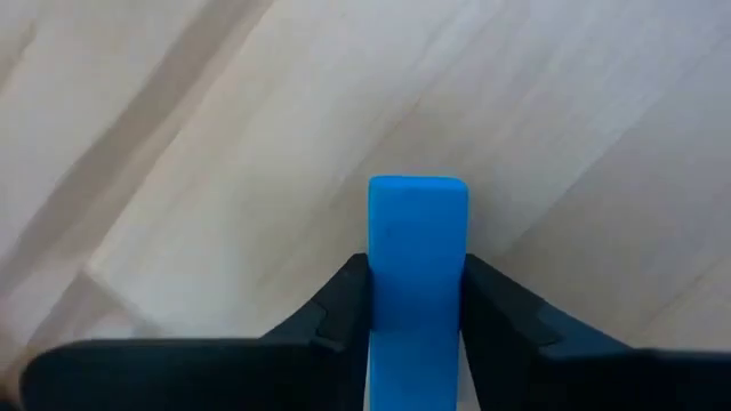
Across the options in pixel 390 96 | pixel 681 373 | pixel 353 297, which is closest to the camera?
pixel 681 373

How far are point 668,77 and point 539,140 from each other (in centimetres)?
3.6

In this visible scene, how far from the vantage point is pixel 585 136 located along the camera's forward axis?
101 millimetres

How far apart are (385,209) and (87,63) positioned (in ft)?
0.309

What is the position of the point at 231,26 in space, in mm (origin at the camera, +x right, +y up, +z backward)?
(-37, 49, -99)

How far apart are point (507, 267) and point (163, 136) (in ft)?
0.352

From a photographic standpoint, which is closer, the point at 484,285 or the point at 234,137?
the point at 484,285

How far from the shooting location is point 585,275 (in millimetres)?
108

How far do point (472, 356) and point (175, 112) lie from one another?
0.102 m

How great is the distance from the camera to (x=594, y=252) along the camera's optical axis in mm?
107

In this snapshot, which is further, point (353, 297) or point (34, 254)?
point (34, 254)

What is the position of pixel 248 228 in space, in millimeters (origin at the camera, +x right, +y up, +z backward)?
(-36, -6, -110)

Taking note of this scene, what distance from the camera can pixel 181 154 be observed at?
107 mm

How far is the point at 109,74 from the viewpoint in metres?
0.103

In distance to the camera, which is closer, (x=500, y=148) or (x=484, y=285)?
(x=484, y=285)

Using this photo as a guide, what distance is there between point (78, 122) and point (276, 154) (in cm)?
5.9

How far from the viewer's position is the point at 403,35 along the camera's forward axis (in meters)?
0.098

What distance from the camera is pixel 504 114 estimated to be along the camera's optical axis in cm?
10.0

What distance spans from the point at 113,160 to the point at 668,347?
0.578 feet

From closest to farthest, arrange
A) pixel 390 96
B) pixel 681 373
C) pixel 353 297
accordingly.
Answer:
pixel 681 373 → pixel 353 297 → pixel 390 96

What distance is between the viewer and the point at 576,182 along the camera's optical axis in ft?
0.338

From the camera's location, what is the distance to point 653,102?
98 mm

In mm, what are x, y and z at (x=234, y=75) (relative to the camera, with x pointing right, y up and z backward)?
(-37, 37, -102)
